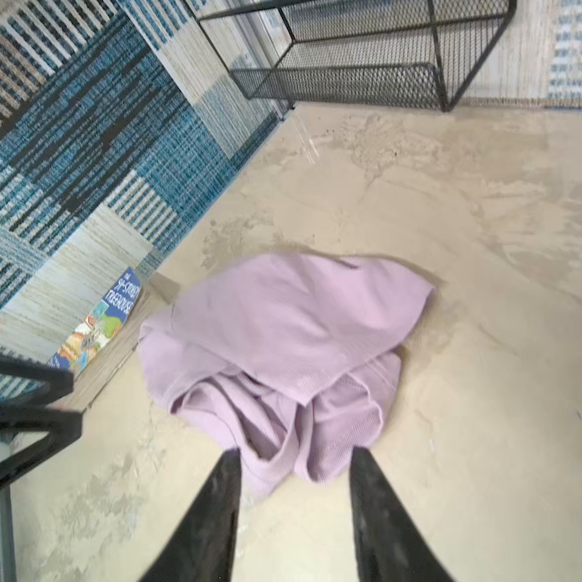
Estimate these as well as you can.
How far left/right must the TCP travel to sit in line with the cloth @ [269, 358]? Reply in plain English. Answer: Best guess: 2.0 centimetres to the left.
Along the line the hand is pointing, how far ahead of the fingertips does the cloth lie? Reply in plain English. Answer: About 17.5 centimetres, forward only.
